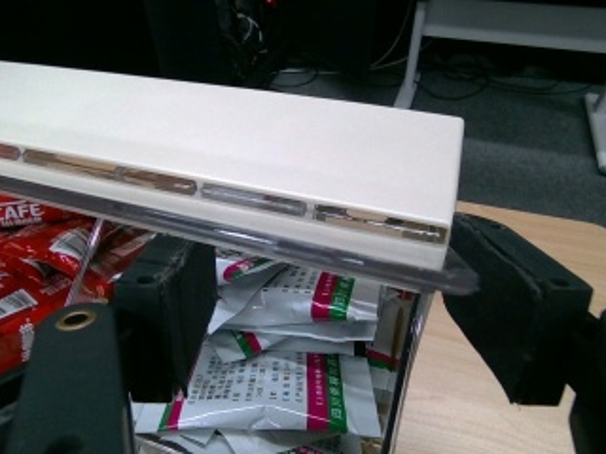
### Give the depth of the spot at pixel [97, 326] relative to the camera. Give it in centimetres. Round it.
The depth is 7 centimetres.

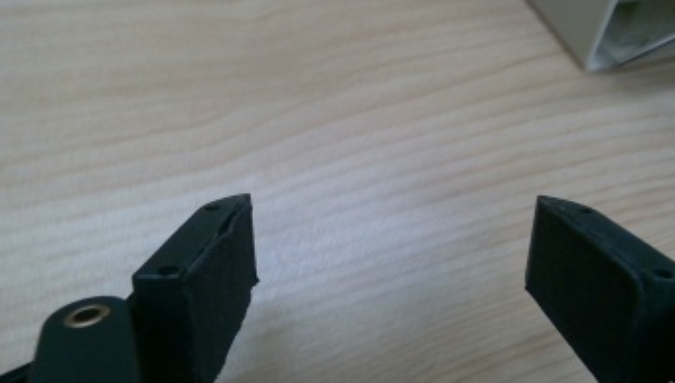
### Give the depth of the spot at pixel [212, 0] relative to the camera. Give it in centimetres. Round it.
The depth is 19 centimetres.

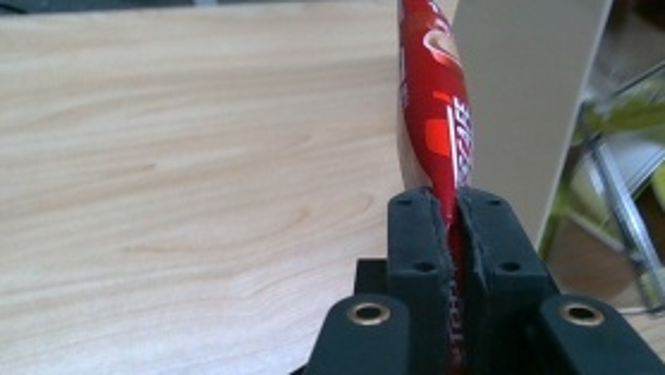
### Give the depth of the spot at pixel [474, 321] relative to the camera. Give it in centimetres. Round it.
The depth is 8 centimetres.

